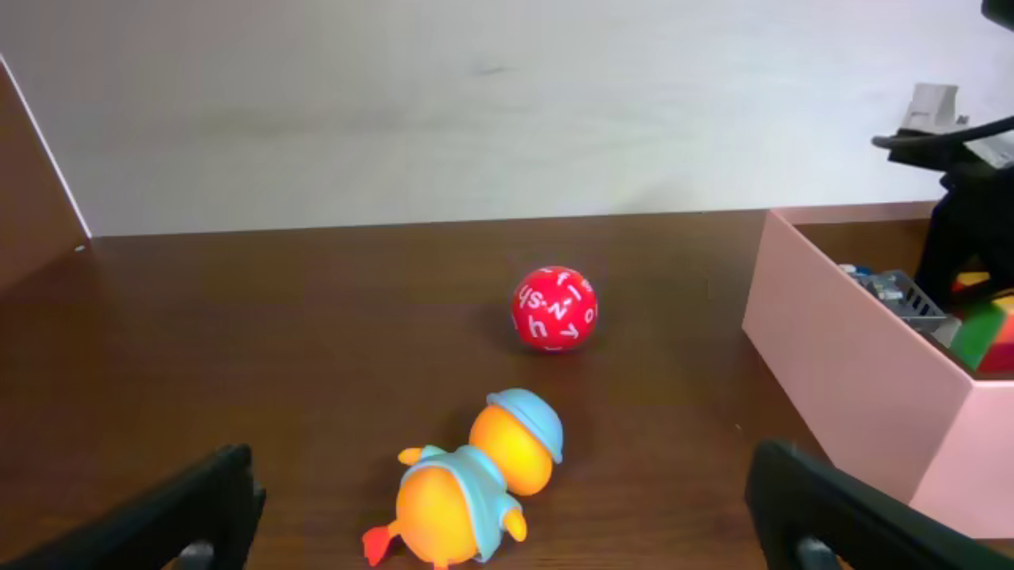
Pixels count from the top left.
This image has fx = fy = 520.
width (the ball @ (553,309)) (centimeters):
6.5
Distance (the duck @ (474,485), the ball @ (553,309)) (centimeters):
15.3
